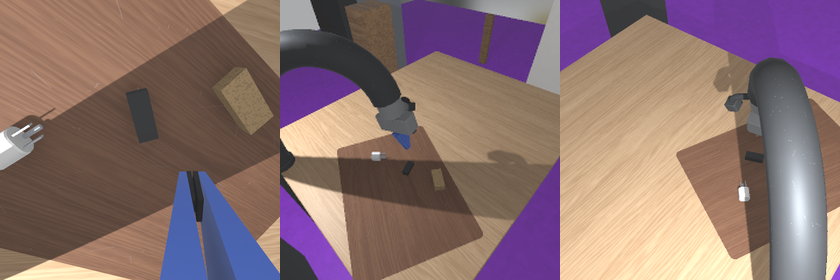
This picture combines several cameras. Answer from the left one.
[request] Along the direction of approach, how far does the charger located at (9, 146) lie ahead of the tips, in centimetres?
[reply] 5.7cm
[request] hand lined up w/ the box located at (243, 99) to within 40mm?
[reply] no
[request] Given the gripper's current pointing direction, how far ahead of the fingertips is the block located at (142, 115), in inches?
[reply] 3.7in
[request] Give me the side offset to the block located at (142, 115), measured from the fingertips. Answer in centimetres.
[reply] left by 3.7cm
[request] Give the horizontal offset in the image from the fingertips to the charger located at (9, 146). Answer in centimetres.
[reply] left by 14.1cm
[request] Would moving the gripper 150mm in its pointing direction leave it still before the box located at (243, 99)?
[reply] no
